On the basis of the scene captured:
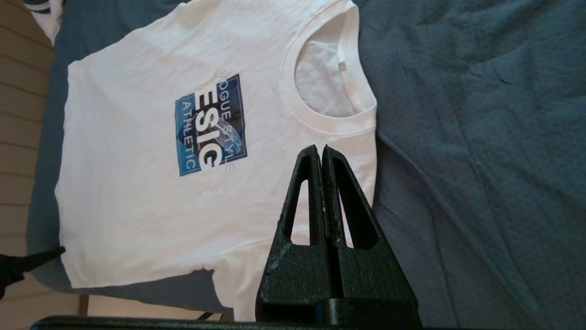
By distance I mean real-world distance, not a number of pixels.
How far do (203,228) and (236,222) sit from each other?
65mm

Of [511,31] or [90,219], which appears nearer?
[511,31]

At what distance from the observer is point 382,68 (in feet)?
1.306

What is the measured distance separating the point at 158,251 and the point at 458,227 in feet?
1.514

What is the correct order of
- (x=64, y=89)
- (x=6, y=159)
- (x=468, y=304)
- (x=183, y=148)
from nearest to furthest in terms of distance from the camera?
(x=468, y=304) → (x=183, y=148) → (x=64, y=89) → (x=6, y=159)

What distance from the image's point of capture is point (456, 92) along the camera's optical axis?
35.0cm

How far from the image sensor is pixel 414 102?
0.369 metres

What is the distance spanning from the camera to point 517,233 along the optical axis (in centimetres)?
29.9

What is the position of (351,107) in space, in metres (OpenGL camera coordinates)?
(0.076, 0.079, -0.393)

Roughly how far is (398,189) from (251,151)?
0.223 meters

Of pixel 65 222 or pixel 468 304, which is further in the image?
pixel 65 222

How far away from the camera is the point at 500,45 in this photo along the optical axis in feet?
1.122

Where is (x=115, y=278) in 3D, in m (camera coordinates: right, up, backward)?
(-0.341, -0.210, -0.552)

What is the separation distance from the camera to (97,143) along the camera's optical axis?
0.628 m

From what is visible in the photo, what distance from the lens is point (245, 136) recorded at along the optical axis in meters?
0.466

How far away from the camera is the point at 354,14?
43.1cm

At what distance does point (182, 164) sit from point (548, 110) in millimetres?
511

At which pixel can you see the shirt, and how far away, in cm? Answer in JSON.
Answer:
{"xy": [138, 206], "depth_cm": 53.8}
